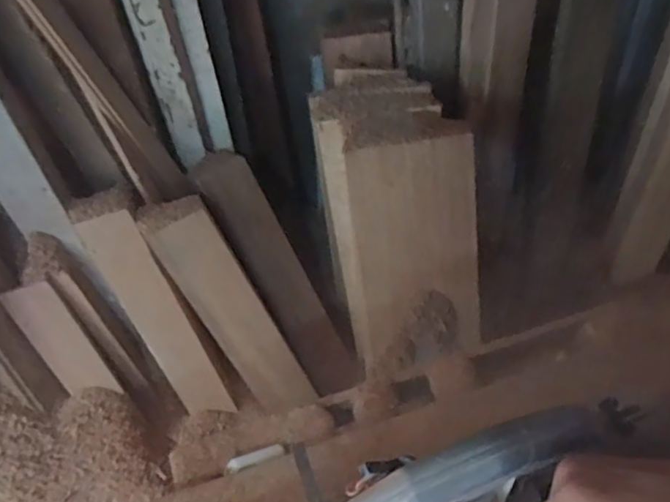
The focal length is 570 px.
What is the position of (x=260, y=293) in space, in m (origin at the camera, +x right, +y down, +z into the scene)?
(-0.129, 0.076, 1.027)

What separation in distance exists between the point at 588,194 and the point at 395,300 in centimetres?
73.9

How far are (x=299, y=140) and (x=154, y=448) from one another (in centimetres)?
64.5

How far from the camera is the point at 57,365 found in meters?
0.995

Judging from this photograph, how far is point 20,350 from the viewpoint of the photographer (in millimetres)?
958

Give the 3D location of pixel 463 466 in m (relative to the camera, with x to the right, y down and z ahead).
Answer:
(0.077, 0.128, 0.328)

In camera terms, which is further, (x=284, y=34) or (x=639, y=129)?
(x=639, y=129)

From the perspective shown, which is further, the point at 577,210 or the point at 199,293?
the point at 577,210

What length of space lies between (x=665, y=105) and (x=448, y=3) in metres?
0.669

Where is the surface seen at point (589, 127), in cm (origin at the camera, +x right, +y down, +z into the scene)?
(63.0, -30.4, 137.3)

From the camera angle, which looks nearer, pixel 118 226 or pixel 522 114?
pixel 118 226

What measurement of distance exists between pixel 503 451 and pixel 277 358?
756 millimetres

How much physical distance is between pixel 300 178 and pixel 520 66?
50.8 cm

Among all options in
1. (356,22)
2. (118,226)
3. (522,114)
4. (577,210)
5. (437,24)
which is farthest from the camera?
(577,210)

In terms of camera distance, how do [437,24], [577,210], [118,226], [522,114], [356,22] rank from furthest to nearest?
[577,210] → [522,114] → [356,22] → [437,24] → [118,226]

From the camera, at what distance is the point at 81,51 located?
30.40 inches

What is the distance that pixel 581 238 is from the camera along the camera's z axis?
151.5cm

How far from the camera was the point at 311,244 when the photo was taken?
4.073 ft

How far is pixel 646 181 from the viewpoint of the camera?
1429mm

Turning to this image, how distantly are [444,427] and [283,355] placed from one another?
1.682 ft

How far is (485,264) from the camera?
1.511 metres

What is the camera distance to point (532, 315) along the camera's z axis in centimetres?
157.5

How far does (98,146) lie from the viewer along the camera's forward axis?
87.1 centimetres
